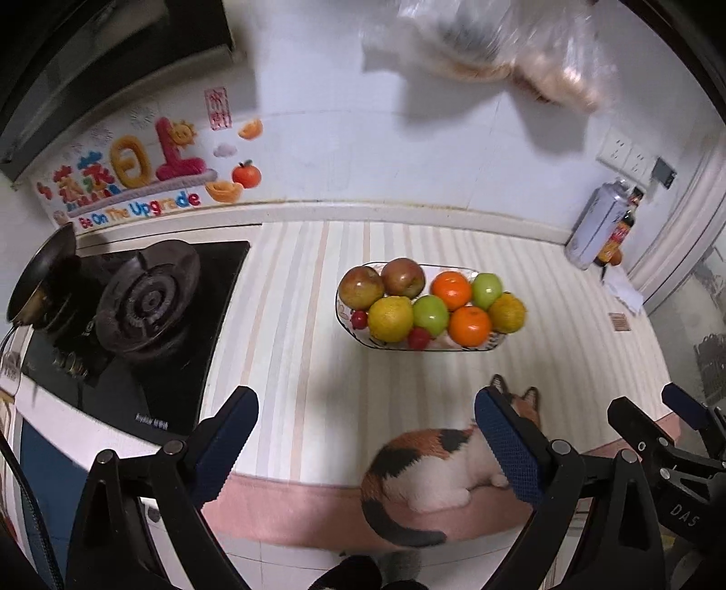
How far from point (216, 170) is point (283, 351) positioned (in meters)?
0.38

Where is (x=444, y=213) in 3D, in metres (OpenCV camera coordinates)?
(0.165, -0.196, 0.535)

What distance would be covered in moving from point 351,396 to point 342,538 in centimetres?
19.2

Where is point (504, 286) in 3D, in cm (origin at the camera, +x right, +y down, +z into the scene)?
(26.4, -4.2, 48.0)

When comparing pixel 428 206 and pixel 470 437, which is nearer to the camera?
pixel 470 437

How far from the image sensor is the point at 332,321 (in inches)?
16.65

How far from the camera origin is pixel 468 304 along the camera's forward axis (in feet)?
1.42

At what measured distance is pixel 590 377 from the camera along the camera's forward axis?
0.37 metres

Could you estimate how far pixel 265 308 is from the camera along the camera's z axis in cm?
43.0

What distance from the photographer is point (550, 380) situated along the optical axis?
1.225 ft

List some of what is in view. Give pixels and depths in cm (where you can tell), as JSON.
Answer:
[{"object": "gas stove", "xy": [144, 299], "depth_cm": 40.5}, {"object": "white oval plate", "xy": [363, 340], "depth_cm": 37.9}, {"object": "pan", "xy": [41, 272]}, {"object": "cat-shaped mat", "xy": [435, 471], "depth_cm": 30.2}]

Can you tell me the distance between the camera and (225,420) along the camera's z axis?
0.283ft

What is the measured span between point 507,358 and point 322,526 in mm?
360

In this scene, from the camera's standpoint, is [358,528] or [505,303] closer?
[358,528]

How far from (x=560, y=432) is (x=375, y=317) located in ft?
1.13

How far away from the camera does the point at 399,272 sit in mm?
396

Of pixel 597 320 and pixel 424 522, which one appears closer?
pixel 424 522

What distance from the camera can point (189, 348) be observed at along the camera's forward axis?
1.232ft
